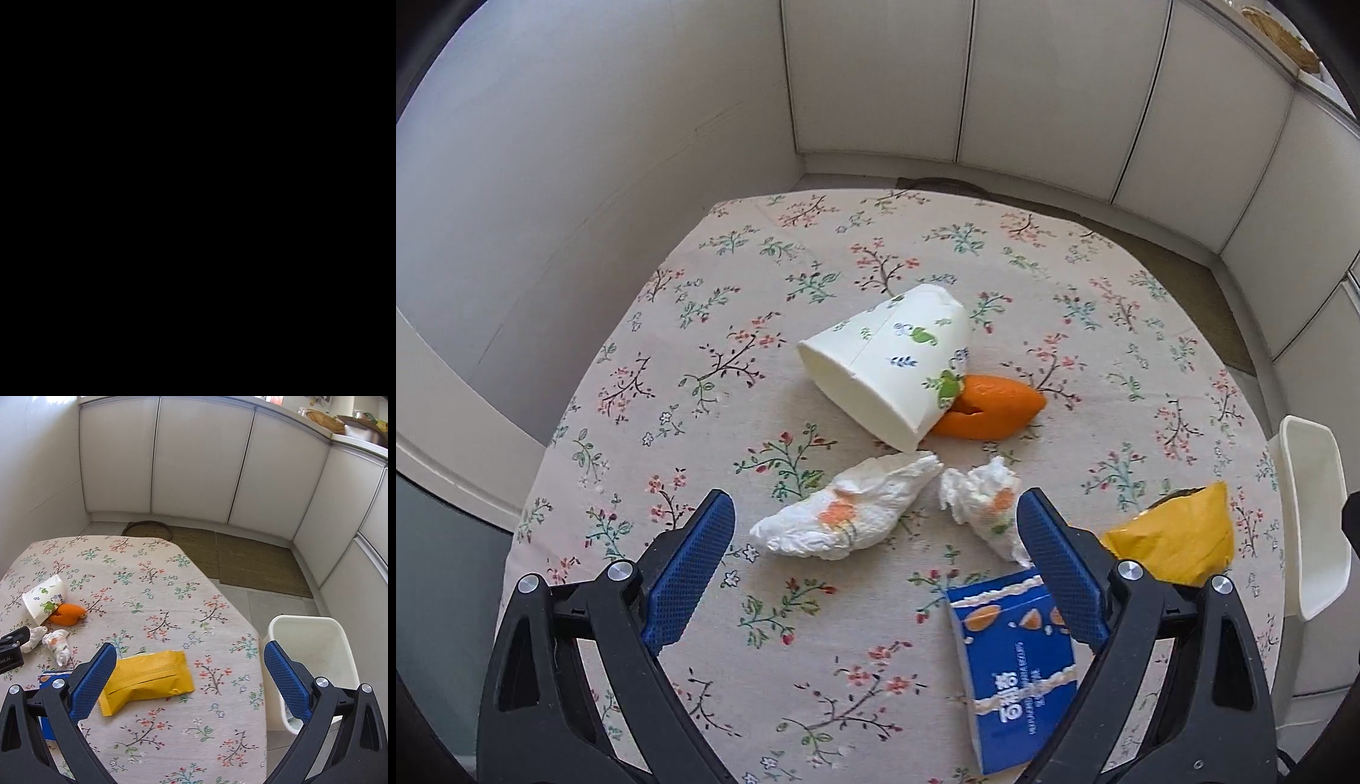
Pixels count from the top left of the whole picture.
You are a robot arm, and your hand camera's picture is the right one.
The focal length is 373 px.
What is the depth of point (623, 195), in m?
0.35
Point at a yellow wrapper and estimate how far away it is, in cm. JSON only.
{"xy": [1181, 537], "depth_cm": 15.0}
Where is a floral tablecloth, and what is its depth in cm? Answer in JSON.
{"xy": [819, 255], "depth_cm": 27.3}
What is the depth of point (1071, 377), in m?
0.22
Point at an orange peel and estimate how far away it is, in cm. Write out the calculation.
Location: (991, 407)
Edge pixels: (985, 441), (993, 375)
Size in pixels = √((993 - 985)² + (441 - 375)²) = 66 px
Physical size ≈ 3.7 cm
Distance = focal length · physical size / size in pixels = 373 · 3.7 / 66 = 20.9 cm
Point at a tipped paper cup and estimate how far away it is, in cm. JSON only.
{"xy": [887, 365], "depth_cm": 17.4}
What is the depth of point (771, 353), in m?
0.23
